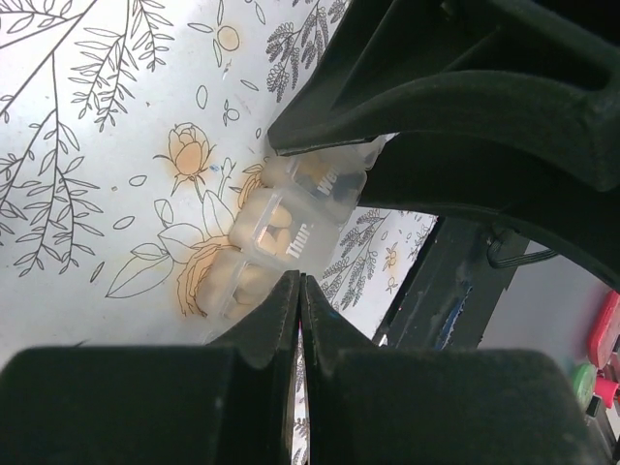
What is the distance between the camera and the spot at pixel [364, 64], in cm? 12.0
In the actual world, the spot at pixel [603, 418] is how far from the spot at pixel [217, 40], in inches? 31.8
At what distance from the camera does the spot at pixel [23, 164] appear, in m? 0.112
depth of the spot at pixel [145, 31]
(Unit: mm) 127
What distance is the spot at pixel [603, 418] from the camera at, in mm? 622
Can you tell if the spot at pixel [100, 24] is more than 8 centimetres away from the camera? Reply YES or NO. YES
